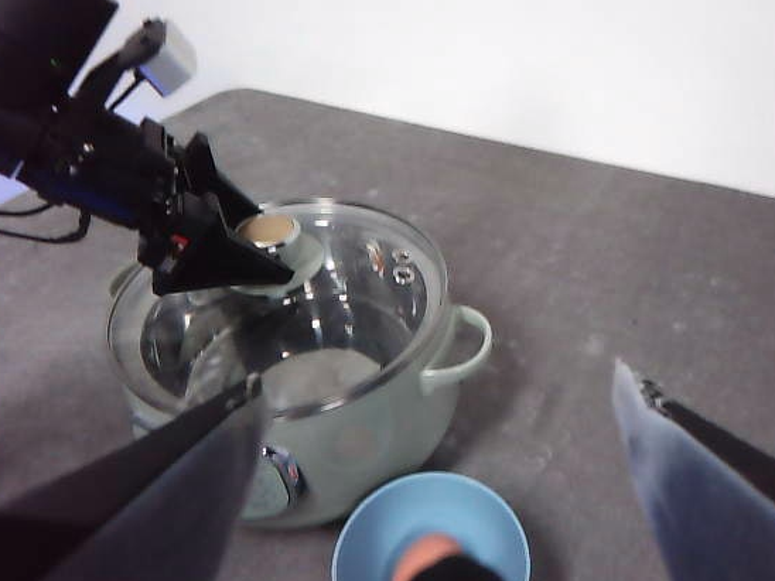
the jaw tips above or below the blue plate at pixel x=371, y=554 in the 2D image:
above
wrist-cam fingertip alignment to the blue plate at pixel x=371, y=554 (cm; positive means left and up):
(4.8, -25.3)
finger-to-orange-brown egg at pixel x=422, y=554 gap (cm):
31.8
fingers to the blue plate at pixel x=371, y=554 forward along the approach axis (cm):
20.7
